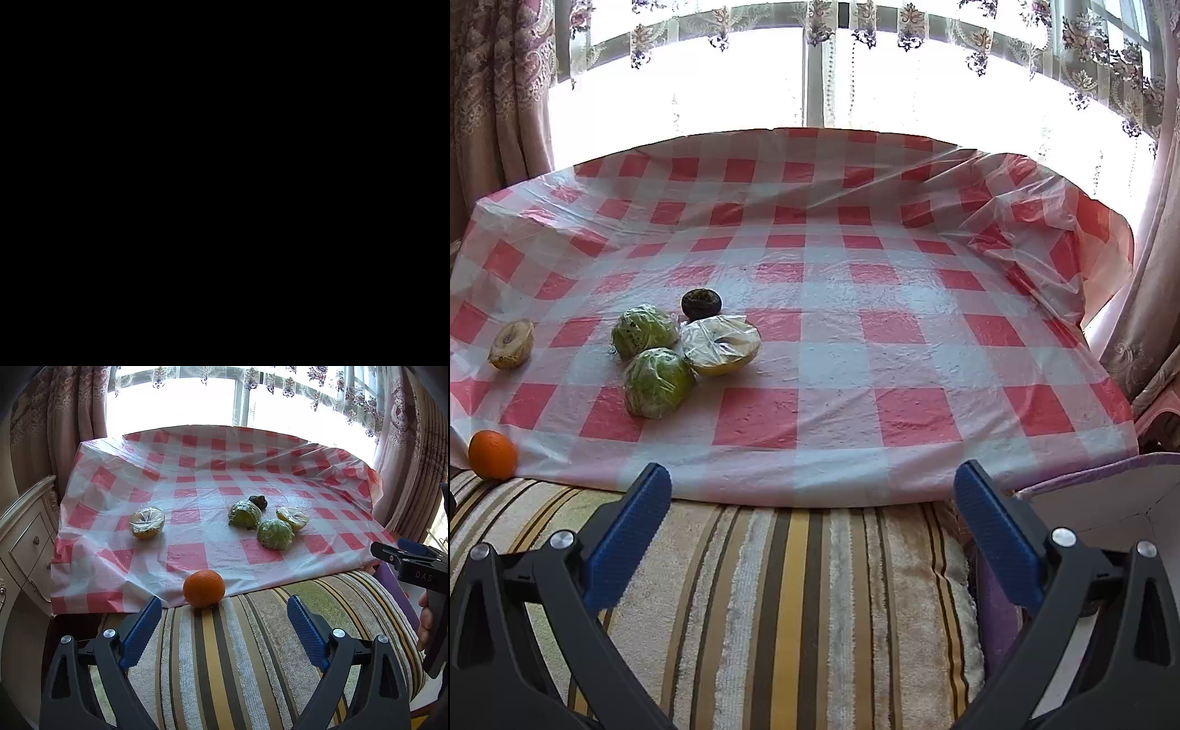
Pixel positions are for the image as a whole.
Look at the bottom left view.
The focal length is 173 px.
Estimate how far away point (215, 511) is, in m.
0.34
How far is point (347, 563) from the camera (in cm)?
25.1
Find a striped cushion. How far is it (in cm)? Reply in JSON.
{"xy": [252, 646], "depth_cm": 13.0}
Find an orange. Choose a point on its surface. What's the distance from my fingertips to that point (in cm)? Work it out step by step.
Where the fingertips would meet: at (224, 597), depth ~ 13.1 cm
Orange: at (203, 588), depth ~ 16.6 cm
Ahead = object depth - fingertip depth = 16.6 - 13.1 = 3.5 cm
Right of the fingertips ~ -2.0 cm
Down from the fingertips ~ 0.1 cm
Straight-line distance = sqrt(ahead**2 + right**2 + down**2) = sqrt(3.5**2 + (-2.0)**2 + 0.1**2) = 4.0 cm
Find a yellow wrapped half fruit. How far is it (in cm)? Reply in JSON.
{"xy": [292, 517], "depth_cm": 29.2}
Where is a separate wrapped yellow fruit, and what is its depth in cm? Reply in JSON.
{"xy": [146, 523], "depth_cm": 25.2}
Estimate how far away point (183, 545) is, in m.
0.26
